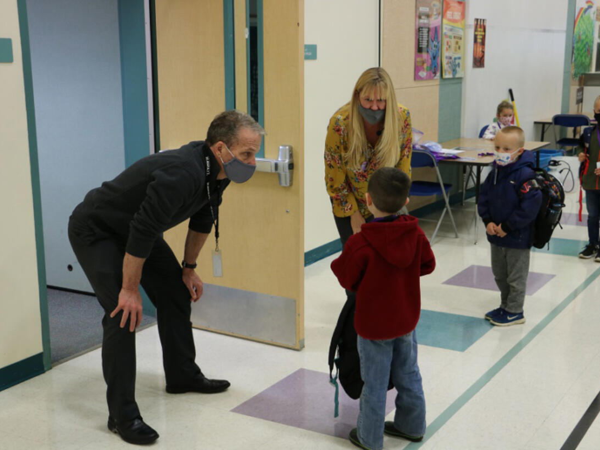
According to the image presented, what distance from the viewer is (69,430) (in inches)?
126

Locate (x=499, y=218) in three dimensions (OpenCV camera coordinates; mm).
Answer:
(1200, -38, 4327)

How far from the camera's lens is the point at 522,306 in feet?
14.9

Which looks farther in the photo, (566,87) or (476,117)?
(566,87)

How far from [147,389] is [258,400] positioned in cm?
58

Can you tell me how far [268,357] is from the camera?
4.02 meters

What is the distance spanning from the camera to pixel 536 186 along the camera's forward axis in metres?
4.21

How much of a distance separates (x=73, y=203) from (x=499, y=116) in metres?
4.62

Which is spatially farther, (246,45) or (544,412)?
(246,45)

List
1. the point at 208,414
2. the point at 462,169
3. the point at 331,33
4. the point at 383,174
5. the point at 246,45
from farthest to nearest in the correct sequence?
1. the point at 462,169
2. the point at 331,33
3. the point at 246,45
4. the point at 208,414
5. the point at 383,174

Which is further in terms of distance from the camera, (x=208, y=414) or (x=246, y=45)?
(x=246, y=45)

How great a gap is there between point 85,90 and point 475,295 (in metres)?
3.02

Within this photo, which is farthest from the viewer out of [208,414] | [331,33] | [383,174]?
[331,33]

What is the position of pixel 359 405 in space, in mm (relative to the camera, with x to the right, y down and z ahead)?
(255, 767, 3081)

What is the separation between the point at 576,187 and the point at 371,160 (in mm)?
6324

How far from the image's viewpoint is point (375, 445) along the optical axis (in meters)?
2.95

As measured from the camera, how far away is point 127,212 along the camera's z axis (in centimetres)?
305

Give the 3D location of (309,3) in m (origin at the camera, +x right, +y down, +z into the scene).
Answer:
(0.07, -1.70, 5.55)

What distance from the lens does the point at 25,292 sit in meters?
3.67

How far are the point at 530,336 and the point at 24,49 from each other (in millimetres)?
3203

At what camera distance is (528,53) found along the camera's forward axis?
9994mm

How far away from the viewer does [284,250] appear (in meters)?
3.99

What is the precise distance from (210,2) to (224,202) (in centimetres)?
112
